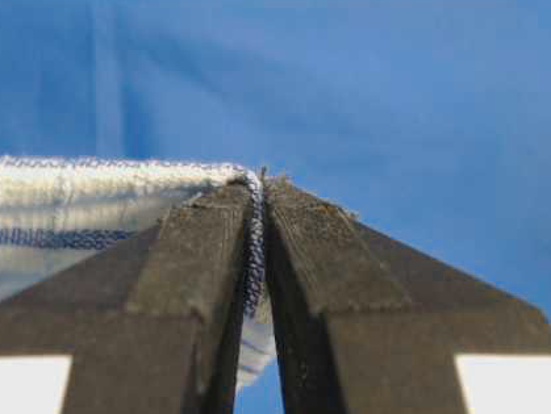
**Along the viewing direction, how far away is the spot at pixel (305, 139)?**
Approx. 361 millimetres

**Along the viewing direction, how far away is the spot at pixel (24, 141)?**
Approx. 338 millimetres

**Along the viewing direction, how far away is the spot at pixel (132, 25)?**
Approx. 371 millimetres

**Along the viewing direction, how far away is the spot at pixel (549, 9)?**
Approx. 415 millimetres

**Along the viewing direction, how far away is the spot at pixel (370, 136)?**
Approx. 367 millimetres

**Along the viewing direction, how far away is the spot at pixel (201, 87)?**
Approx. 363 millimetres

